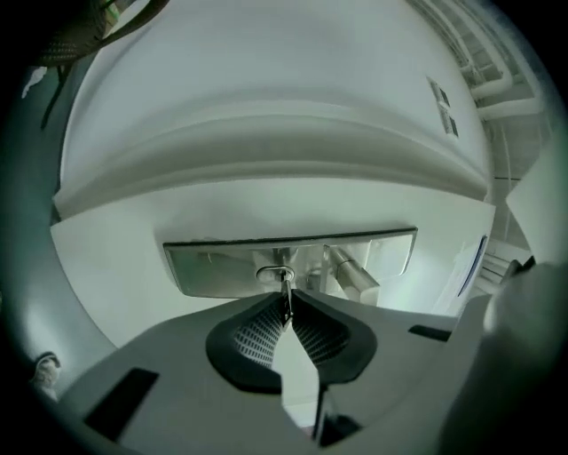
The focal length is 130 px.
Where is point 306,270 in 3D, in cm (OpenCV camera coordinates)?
(2.3, 4.8, 13.6)

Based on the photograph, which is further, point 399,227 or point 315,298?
point 399,227

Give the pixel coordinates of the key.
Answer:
[284, 287]

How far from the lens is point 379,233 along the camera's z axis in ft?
0.46

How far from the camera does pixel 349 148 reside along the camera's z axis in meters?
0.16

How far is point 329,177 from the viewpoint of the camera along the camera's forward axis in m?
0.12

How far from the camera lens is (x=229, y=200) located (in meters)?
0.12

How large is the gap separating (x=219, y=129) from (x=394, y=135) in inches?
10.81

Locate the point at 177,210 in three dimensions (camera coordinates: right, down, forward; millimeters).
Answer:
(-109, -15, 115)

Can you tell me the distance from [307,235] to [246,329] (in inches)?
3.82

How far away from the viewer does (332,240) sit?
0.434ft

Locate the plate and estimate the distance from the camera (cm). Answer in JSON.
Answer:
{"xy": [214, 267], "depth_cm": 12.7}

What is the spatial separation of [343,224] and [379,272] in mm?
94

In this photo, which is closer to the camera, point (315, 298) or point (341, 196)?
point (315, 298)

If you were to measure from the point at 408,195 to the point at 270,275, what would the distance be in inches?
7.92

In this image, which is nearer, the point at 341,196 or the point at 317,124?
the point at 341,196

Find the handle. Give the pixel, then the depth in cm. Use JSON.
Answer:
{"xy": [354, 276], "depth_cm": 11.7}

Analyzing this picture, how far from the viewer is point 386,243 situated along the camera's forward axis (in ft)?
0.46

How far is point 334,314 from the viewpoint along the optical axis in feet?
0.20

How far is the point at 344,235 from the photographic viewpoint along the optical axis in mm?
137
